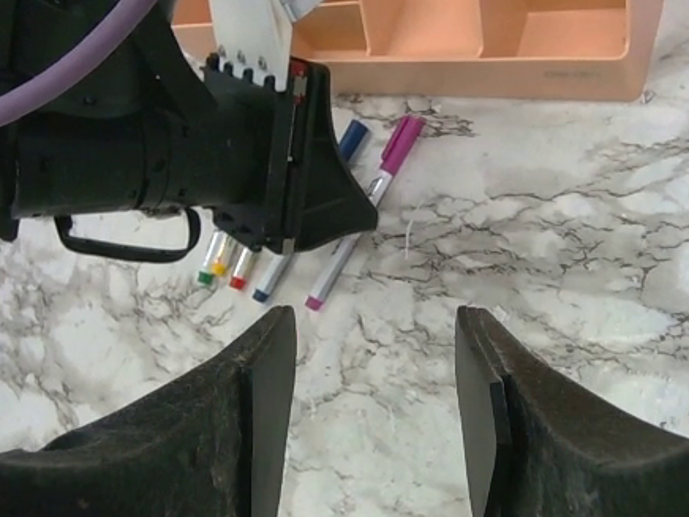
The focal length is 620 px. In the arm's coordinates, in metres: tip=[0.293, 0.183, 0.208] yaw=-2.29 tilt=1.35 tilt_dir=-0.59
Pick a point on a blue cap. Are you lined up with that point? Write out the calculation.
Blue cap: pixel (357, 132)
Where the gripper would land, going straight down: (576, 423)
Offset right in the picture ≈ -0.120 m
Offset up in the picture ≈ 0.199 m
Picture right, in the arm's axes = (cos(yaw), sin(yaw)) = (cos(-2.29), sin(-2.29)) = (-0.659, -0.752)
Picture up, in the arm's axes = (-sin(yaw), cos(yaw)) = (0.752, -0.659)
Move = offset right * picture right + offset up * picture up = -0.120 * (-0.659, -0.752) + 0.199 * (0.752, -0.659) = (0.229, -0.041) m
Target = tip + move = (0.293, 0.183) + (0.229, -0.041) = (0.522, 0.142) m
Length of the move = sqrt(0.229^2 + (-0.041)^2) = 0.233 m
Lined up (within 0.02 m)? 0.233 >= 0.02, so no
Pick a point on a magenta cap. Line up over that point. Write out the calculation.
Magenta cap: pixel (403, 139)
Where the gripper would land, going straight down: (576, 423)
Offset right in the picture ≈ -0.085 m
Offset up in the picture ≈ 0.182 m
Picture right, in the arm's axes = (cos(yaw), sin(yaw)) = (cos(-2.29), sin(-2.29)) = (-0.659, -0.752)
Picture up, in the arm's axes = (-sin(yaw), cos(yaw)) = (0.752, -0.659)
Move = offset right * picture right + offset up * picture up = -0.085 * (-0.659, -0.752) + 0.182 * (0.752, -0.659) = (0.193, -0.056) m
Target = tip + move = (0.293, 0.183) + (0.193, -0.056) = (0.486, 0.127) m
Length of the move = sqrt(0.193^2 + (-0.056)^2) = 0.201 m
Lined up already (within 0.02 m)? 0.201 >= 0.02, so no
